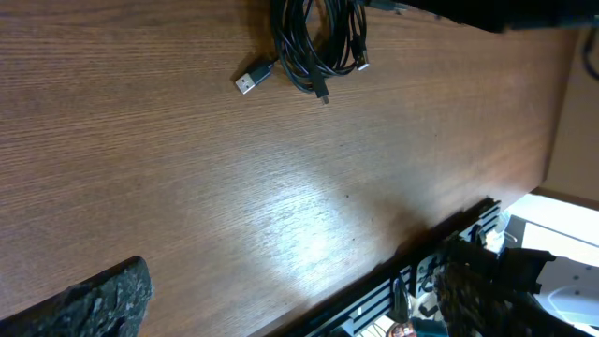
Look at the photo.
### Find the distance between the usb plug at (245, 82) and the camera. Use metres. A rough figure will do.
The camera is 0.25 m from the usb plug at (245, 82).

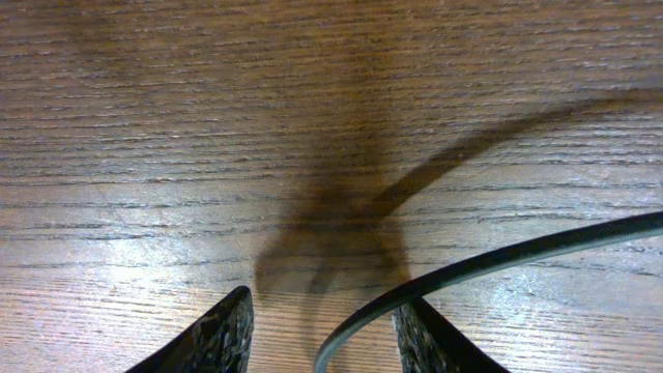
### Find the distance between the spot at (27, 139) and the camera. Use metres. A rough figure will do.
The camera is 0.09 m from the spot at (27, 139).

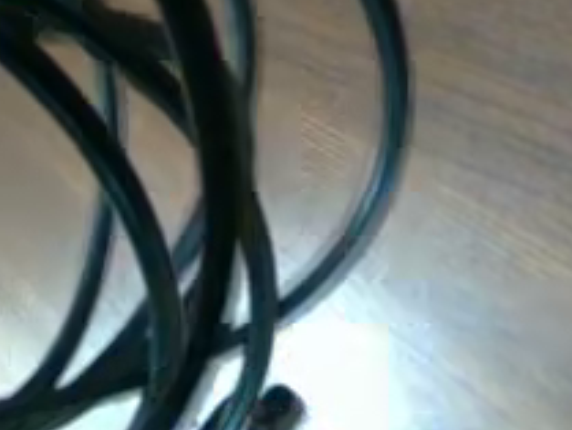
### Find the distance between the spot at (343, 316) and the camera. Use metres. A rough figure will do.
The camera is 0.33 m from the spot at (343, 316).

